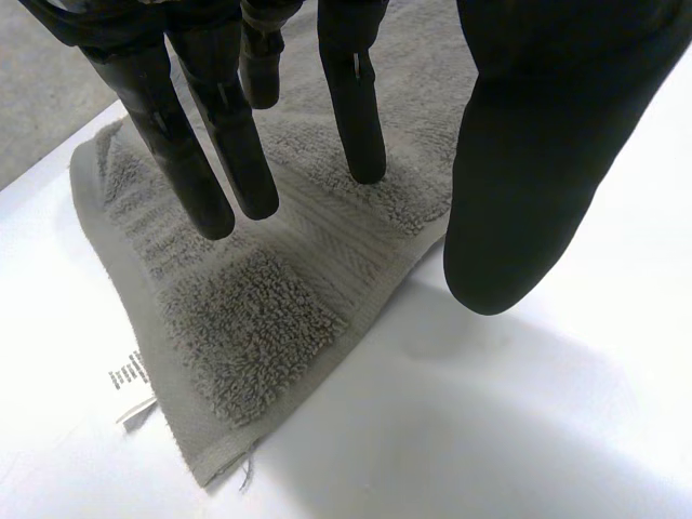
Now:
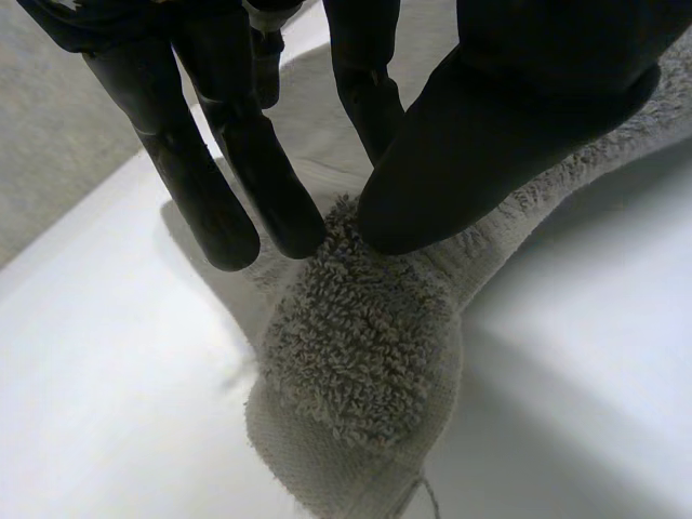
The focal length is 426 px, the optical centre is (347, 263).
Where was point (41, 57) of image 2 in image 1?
out of view
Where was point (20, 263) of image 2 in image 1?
out of view
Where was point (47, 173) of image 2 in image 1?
out of view
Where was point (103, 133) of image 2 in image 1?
out of view
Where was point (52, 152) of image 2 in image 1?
out of view
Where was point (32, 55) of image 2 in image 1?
out of view
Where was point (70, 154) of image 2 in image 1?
out of view
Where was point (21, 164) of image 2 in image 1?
out of view
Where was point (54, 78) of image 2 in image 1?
out of view
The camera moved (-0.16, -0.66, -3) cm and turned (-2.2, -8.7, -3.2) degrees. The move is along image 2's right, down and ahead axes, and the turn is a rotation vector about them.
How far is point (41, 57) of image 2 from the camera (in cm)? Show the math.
Match in image 1: out of view, so can't triangulate
Estimated depth: about 56.1 cm
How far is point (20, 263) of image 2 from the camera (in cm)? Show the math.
Match in image 1: out of view, so can't triangulate
Estimated depth: about 57.6 cm
